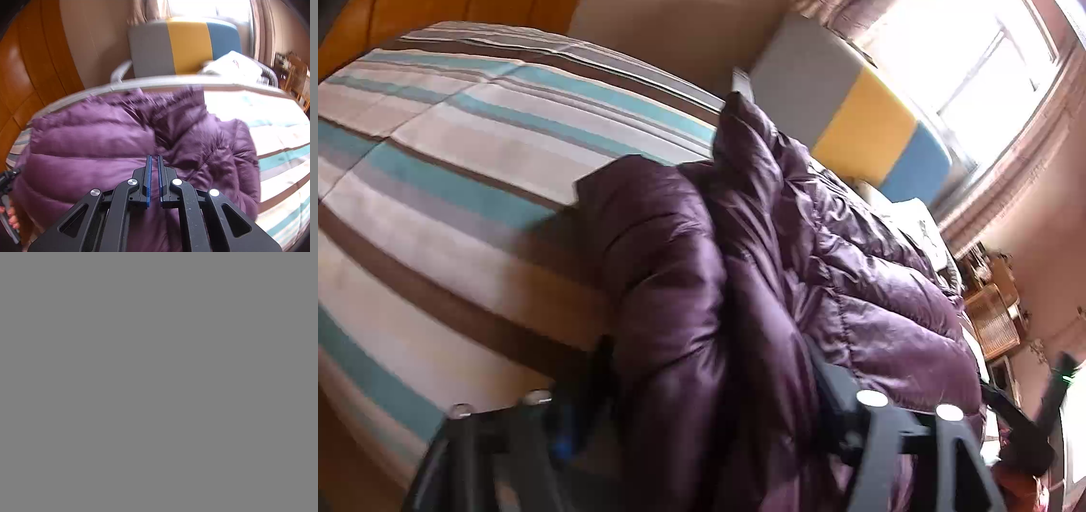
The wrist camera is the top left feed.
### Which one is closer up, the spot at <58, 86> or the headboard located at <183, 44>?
The headboard located at <183, 44>

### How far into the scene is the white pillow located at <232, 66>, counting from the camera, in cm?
54.5 cm

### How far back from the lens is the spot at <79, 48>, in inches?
42.1 in

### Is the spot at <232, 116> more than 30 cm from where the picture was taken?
No

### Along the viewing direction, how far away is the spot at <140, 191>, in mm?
73 mm

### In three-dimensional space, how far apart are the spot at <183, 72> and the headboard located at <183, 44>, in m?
0.257 m

